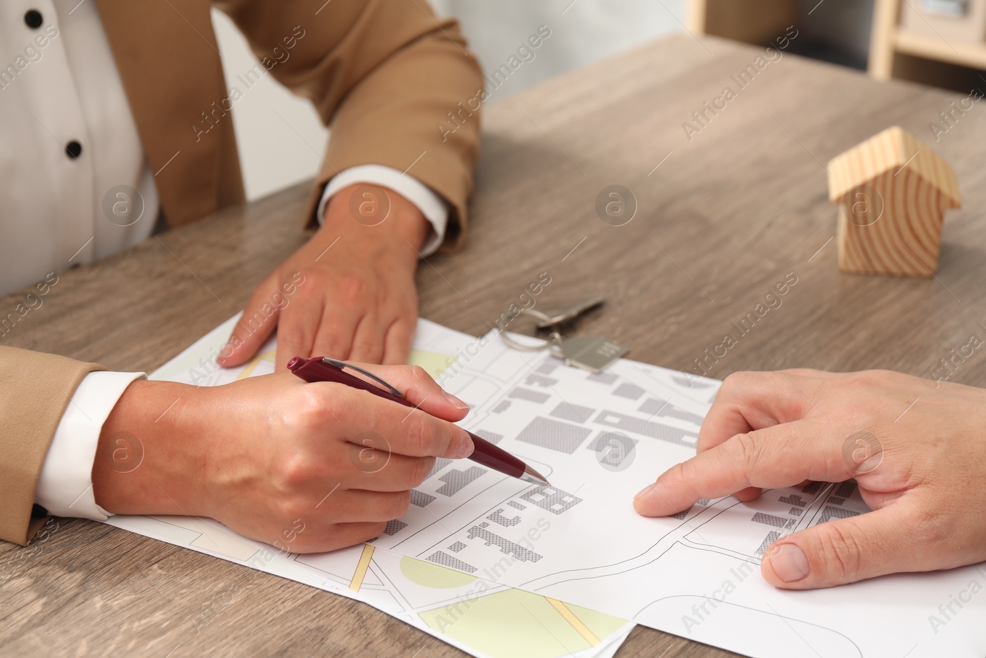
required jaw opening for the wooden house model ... 6.9 centimetres
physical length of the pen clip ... 3.6 centimetres
